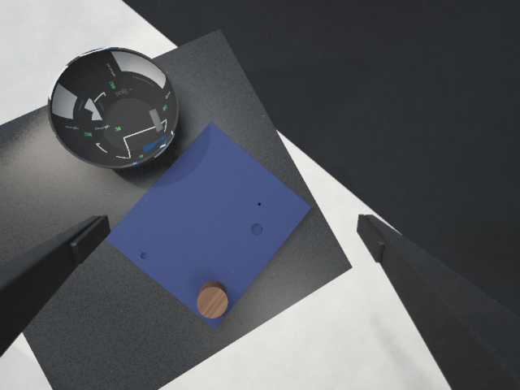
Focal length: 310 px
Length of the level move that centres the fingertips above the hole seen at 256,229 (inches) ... 1.8 in
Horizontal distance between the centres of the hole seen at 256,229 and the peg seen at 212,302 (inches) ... 3.8 in
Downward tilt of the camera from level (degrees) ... 81°
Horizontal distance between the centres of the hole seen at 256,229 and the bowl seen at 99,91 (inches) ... 8.4 in
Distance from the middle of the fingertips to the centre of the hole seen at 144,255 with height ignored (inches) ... 4.0 in
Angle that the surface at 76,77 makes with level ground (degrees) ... 74°
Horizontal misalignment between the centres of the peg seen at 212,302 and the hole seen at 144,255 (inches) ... 3.8 in
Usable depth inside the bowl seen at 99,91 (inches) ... 2.4 in
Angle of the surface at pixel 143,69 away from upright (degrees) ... 21°
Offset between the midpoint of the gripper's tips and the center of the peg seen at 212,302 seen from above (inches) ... 3.4 in
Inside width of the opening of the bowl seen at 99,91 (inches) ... 5.3 in
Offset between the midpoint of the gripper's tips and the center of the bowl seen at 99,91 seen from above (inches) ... 7.0 in
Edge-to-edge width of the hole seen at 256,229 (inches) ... 0.6 in
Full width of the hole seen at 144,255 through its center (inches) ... 0.3 in
